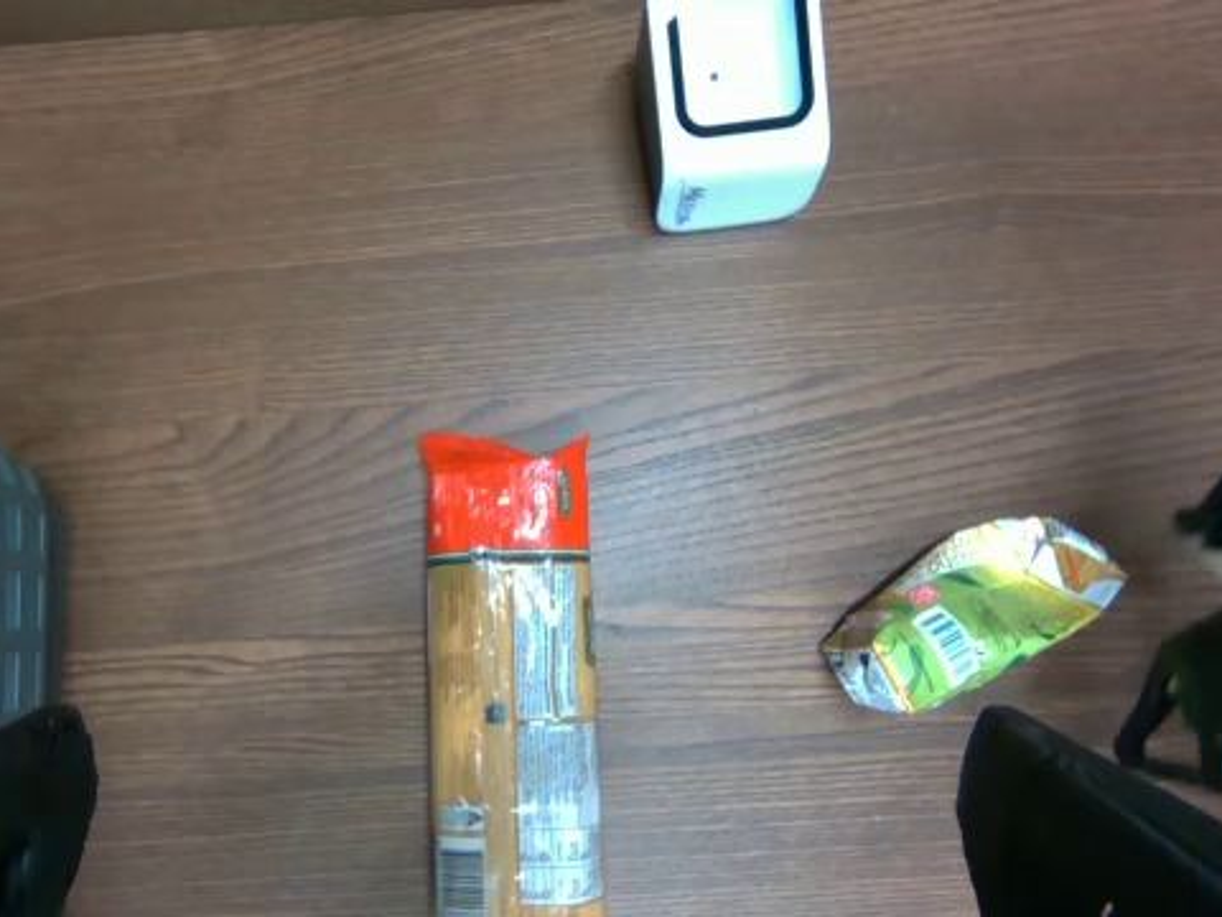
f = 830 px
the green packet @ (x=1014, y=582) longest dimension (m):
0.14
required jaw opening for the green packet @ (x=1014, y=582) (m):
0.07
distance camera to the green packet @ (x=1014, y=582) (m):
0.41
